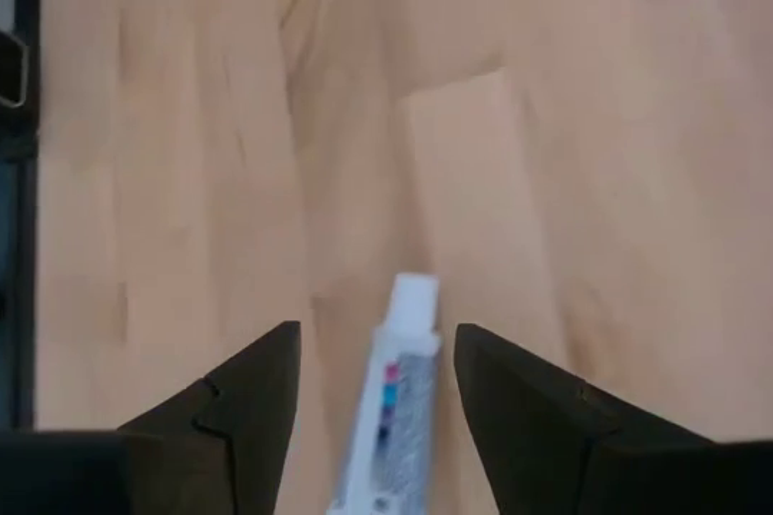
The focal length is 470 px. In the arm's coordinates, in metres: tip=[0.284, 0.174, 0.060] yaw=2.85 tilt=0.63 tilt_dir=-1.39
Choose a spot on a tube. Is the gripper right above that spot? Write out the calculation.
Tube: at (382, 484)
Where the gripper would land: (422, 343)
Gap right in the picture: about -0.017 m
Gap up in the picture: about -0.048 m
Picture right, in the arm's axes = (cos(yaw), sin(yaw)) = (cos(2.85), sin(2.85)) = (-0.958, 0.287)
Picture up, in the arm's axes = (-sin(yaw), cos(yaw)) = (-0.287, -0.958)
Move = gap right * picture right + gap up * picture up = -0.017 * (-0.958, 0.287) + (-0.048) * (-0.287, -0.958) = (0.030, 0.041) m
Goal = tip + move = (0.284, 0.174) + (0.030, 0.041) = (0.314, 0.215) m
Length of the move = sqrt(0.030^2 + 0.041^2) = 0.051 m
Lined up (within 0.02 m)? 0.051 >= 0.02, so no
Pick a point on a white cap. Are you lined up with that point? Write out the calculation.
White cap: at (414, 293)
Where the gripper would land: (422, 343)
Gap right in the picture: about -0.003 m
Gap up in the picture: about 0.018 m
Picture right, in the arm's axes = (cos(yaw), sin(yaw)) = (cos(2.85), sin(2.85)) = (-0.958, 0.287)
Picture up, in the arm's axes = (-sin(yaw), cos(yaw)) = (-0.287, -0.958)
Move = gap right * picture right + gap up * picture up = -0.003 * (-0.958, 0.287) + 0.018 * (-0.287, -0.958) = (-0.002, -0.018) m
Goal = tip + move = (0.284, 0.174) + (-0.002, -0.018) = (0.282, 0.156) m
Length of the move = sqrt((-0.002)^2 + (-0.018)^2) = 0.018 m
Lined up (within 0.02 m)? 0.018 < 0.02, so yes
